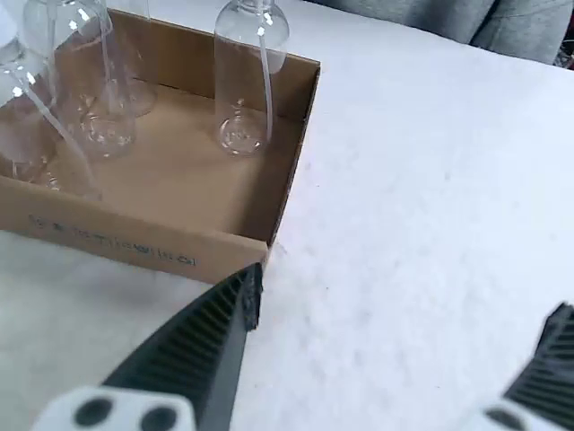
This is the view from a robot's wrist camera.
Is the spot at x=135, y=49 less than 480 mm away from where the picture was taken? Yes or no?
Yes

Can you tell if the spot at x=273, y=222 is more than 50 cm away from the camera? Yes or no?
No

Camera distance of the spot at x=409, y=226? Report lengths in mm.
264 mm

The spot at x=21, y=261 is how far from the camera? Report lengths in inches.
8.5 in

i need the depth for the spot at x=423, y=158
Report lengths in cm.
30.1 cm

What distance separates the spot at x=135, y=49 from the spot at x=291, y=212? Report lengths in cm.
14.9 cm

